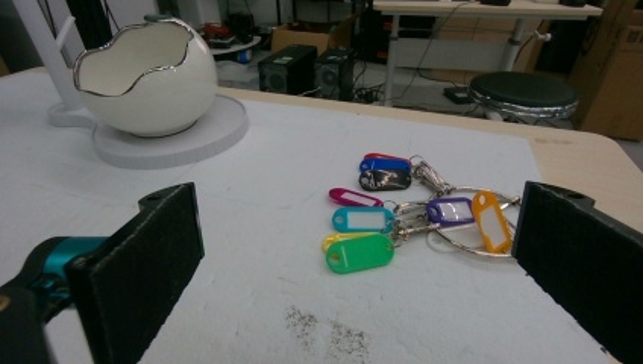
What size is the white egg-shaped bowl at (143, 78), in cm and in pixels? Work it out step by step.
Physical size: about 12.3 cm
Edges: (87, 106), (210, 56)
Size in pixels = sqrt((210 - 87)^2 + (106 - 56)^2) = 133 px
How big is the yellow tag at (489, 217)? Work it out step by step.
Physical size: about 4.5 cm
Edges: (479, 191), (503, 252)
Size in pixels = sqrt((503 - 479)^2 + (252 - 191)^2) = 66 px
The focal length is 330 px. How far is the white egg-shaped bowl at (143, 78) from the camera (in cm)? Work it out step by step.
Depth = focal length * physical size / size in pixels = 330 * 12.3 / 133 = 30.5 cm
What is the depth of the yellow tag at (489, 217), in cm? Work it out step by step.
Depth = focal length * physical size / size in pixels = 330 * 4.5 / 66 = 22.5 cm
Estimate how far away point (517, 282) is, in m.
0.211
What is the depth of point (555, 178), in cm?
33.6
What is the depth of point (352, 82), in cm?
193.7
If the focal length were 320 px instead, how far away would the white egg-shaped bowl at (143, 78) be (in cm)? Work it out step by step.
Depth = focal length * physical size / size in pixels = 320 * 12.3 / 133 = 29.6 cm
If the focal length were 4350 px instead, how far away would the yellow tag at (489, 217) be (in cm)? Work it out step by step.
Depth = focal length * physical size / size in pixels = 4350 * 4.5 / 66 = 296.6 cm
